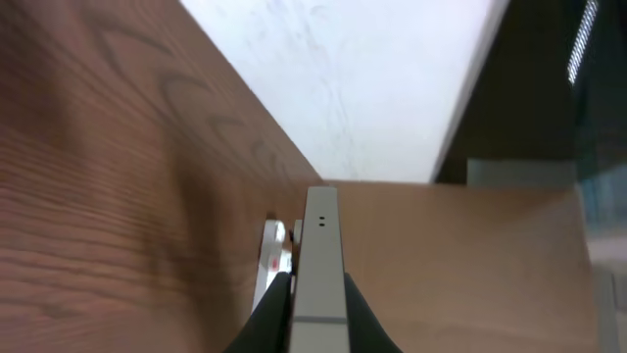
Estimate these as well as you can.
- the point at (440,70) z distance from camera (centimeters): 45.7
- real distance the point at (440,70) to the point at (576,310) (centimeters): 79.1
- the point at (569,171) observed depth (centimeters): 92.1
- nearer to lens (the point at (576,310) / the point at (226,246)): point at (226,246)
